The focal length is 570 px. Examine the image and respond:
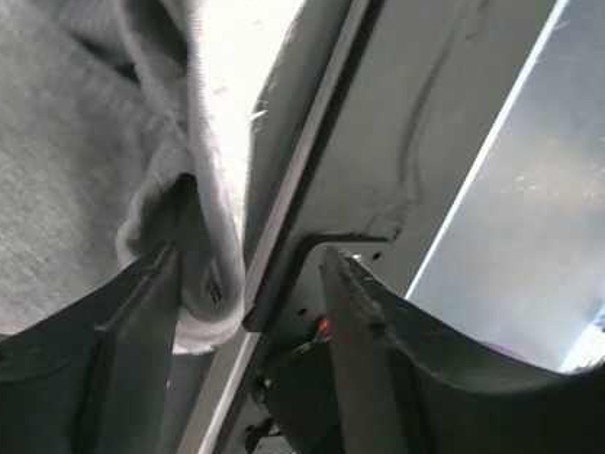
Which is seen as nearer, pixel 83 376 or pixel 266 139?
pixel 83 376

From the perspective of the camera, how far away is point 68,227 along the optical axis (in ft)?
0.552

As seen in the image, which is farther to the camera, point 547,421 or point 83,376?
point 83,376

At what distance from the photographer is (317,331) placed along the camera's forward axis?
0.367 meters

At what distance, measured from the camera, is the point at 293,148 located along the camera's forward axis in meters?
0.285

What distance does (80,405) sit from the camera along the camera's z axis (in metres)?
0.068

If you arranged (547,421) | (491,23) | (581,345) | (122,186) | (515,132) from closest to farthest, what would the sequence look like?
(547,421)
(122,186)
(491,23)
(515,132)
(581,345)

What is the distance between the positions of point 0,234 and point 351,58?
0.589ft

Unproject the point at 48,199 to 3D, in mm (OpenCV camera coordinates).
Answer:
(-77, -8, 167)

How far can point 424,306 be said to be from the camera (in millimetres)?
431

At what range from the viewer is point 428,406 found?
2.67 inches

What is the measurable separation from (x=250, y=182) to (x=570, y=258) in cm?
36.1

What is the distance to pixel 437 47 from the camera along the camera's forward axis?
29.1 centimetres

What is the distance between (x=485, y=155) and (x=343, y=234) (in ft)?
0.353

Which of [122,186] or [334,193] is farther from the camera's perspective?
[334,193]

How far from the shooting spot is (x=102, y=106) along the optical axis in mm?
187

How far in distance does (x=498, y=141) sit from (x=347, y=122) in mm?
124

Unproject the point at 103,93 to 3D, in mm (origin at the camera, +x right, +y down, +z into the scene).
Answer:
(-69, -46, 189)

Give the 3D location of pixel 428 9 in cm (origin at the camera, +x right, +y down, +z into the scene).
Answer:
(6.2, -10.7, 27.6)

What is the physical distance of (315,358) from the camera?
0.347 m

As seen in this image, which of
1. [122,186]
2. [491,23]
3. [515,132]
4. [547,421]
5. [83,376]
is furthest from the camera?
[515,132]

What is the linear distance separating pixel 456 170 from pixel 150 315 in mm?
281

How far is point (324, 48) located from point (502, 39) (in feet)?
0.375
